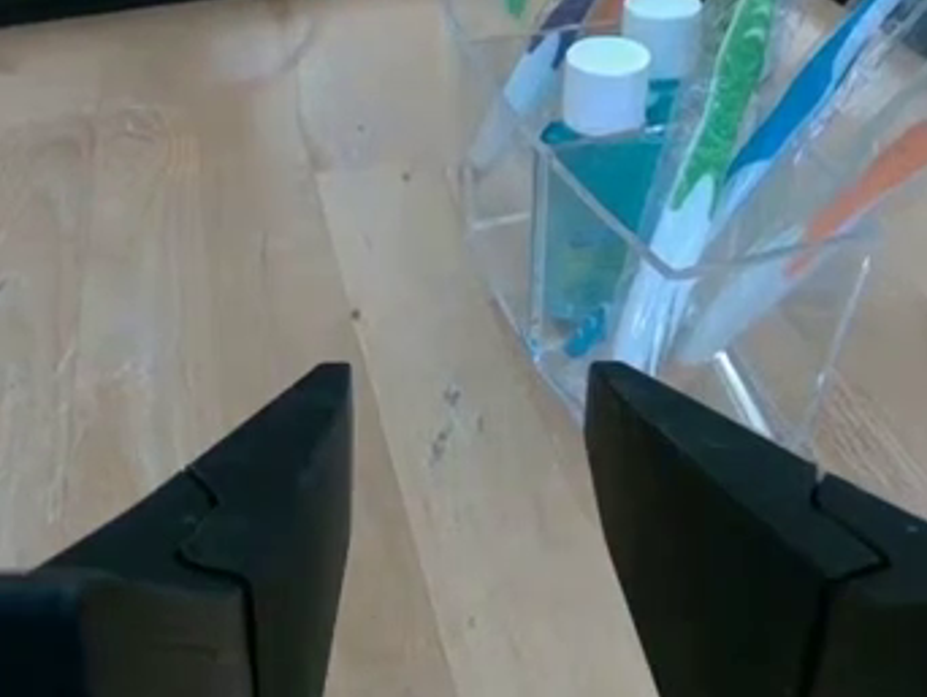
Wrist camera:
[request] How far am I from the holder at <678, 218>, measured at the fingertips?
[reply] 0.146 metres
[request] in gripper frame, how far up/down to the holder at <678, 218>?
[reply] down 0.020 metres
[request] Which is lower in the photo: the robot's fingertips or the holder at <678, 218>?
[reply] the robot's fingertips
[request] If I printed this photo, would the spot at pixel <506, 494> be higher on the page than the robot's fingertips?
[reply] no
